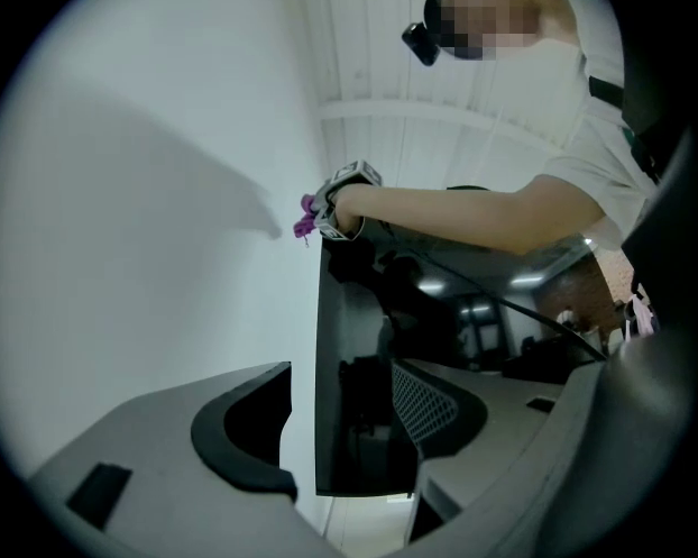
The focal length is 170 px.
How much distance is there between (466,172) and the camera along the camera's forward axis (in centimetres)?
148.9

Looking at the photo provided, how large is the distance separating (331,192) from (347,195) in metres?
0.056

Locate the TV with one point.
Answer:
[358, 374]

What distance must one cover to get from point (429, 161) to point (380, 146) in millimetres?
534

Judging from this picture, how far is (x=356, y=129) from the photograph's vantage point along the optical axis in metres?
1.183

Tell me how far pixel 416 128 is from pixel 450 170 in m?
0.620

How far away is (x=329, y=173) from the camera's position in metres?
1.515

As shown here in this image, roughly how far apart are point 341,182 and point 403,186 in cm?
177.5

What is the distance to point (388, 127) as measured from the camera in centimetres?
116.5

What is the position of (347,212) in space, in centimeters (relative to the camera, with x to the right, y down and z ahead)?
(-0.3, -12.1, 29.6)

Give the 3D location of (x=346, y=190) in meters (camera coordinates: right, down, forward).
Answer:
(-0.005, -0.160, 0.284)

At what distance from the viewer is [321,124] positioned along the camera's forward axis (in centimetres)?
111.7

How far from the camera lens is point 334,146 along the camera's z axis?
1311mm

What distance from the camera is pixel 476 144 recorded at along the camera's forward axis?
1188 mm

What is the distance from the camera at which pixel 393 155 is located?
1407 millimetres

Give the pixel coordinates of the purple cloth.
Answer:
(306,220)
